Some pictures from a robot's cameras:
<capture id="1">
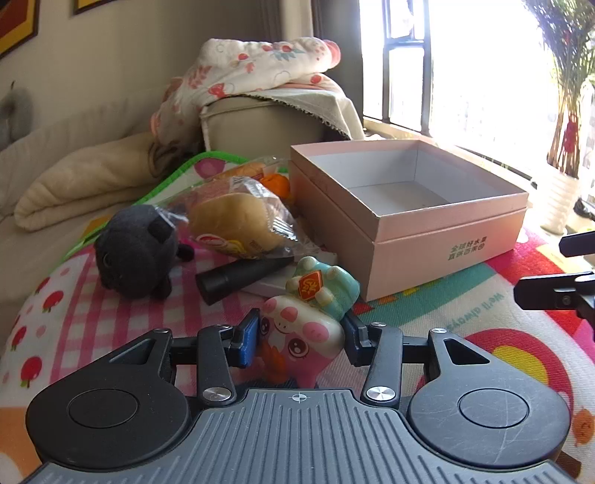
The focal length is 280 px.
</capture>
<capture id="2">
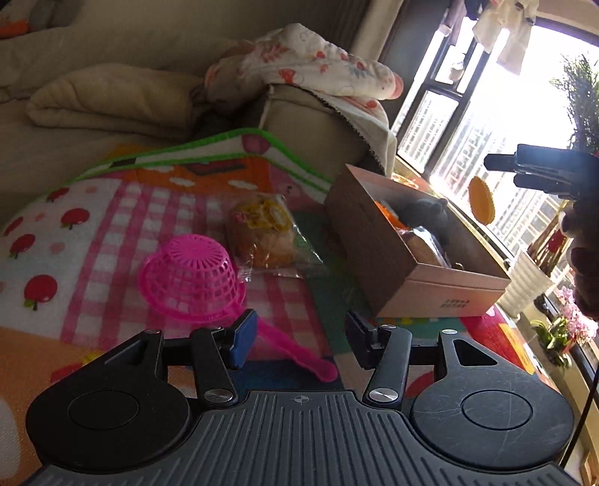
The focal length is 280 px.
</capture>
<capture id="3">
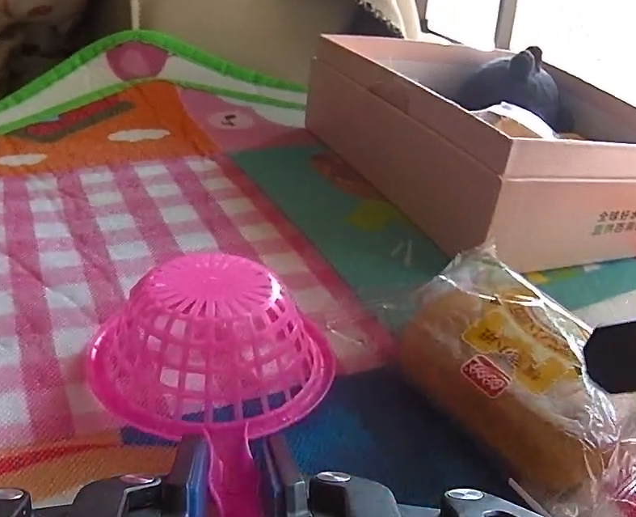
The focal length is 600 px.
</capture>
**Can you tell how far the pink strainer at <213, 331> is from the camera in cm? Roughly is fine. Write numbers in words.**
sixteen centimetres

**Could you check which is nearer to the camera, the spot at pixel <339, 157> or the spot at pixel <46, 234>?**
the spot at pixel <46, 234>

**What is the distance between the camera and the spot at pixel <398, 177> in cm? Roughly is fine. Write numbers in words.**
thirty-two centimetres

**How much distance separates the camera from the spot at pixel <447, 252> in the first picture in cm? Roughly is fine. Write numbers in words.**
twenty centimetres

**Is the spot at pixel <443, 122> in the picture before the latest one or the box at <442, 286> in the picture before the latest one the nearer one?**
the box at <442, 286> in the picture before the latest one

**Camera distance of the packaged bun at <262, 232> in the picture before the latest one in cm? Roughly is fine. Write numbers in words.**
twenty-four centimetres

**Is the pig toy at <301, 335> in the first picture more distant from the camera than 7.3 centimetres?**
yes

